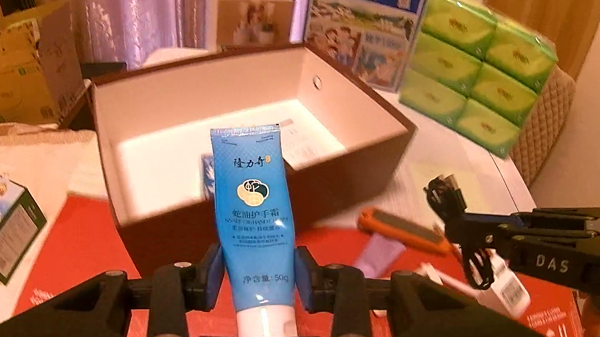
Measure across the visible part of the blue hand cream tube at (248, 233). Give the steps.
True size: about 3.7 cm
Edge pixels: (218, 236), (293, 229)
Apparent size = sqrt((293 - 218)^2 + (236 - 229)^2) = 75 px
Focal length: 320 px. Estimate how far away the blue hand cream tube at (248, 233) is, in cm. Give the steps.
Depth = focal length * true size / apparent size = 320 * 3.7 / 75 = 15.8 cm
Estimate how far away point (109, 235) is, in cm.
34.5
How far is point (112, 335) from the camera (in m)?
0.059
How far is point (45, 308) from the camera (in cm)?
6.3
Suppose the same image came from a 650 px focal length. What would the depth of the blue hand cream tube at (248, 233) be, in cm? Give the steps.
Depth = focal length * true size / apparent size = 650 * 3.7 / 75 = 32.1 cm
